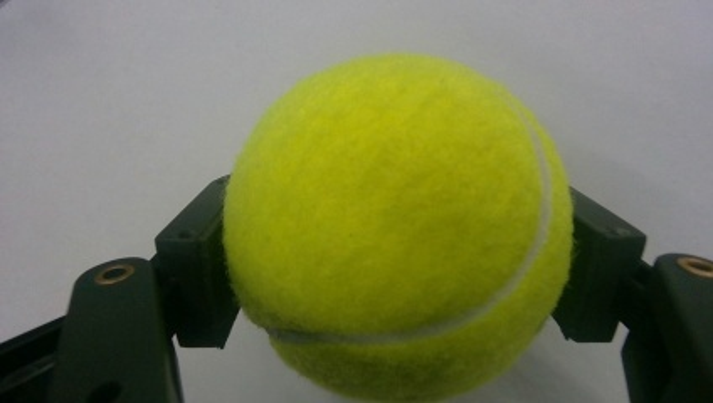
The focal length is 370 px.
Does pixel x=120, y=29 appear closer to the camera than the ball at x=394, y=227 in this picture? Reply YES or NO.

NO.

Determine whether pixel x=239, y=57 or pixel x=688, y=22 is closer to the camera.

Pixel x=688, y=22.

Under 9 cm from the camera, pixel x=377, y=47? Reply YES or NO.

NO.

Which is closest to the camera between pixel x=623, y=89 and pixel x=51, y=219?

Pixel x=623, y=89.

